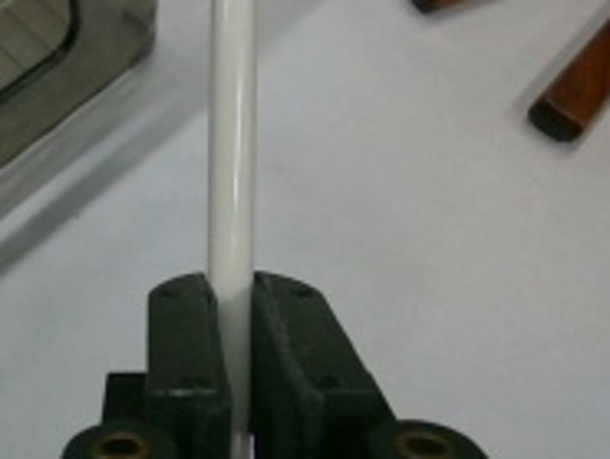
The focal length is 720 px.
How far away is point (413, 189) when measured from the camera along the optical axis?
0.725ft

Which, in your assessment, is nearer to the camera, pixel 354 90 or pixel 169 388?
pixel 169 388

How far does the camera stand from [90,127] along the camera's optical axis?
20.8 cm

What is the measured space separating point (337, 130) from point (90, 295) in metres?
0.09

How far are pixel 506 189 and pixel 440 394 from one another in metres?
0.07

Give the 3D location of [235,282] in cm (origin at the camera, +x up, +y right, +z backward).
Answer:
(-0.7, -0.9, -9.0)

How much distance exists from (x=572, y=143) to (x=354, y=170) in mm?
69

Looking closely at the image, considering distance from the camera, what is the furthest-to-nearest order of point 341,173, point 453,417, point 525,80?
point 525,80 > point 341,173 > point 453,417

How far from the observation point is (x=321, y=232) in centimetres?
21.0

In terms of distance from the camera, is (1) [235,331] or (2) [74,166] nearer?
(1) [235,331]

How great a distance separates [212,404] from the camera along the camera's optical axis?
0.07 meters

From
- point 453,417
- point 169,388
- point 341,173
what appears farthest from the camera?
point 341,173

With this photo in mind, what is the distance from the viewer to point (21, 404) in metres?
0.17

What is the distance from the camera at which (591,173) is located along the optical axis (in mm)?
235

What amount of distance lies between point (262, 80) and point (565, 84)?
0.294 ft

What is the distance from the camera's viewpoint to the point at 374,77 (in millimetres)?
234

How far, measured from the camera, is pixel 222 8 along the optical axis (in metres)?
0.09

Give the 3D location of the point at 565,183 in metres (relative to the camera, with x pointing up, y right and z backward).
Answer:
(0.013, 0.075, -0.232)

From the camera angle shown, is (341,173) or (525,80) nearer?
(341,173)

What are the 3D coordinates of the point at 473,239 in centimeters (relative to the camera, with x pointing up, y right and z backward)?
(-0.3, 4.7, -21.8)

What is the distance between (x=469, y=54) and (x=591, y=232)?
6.7 cm

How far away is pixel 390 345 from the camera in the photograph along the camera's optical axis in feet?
0.66
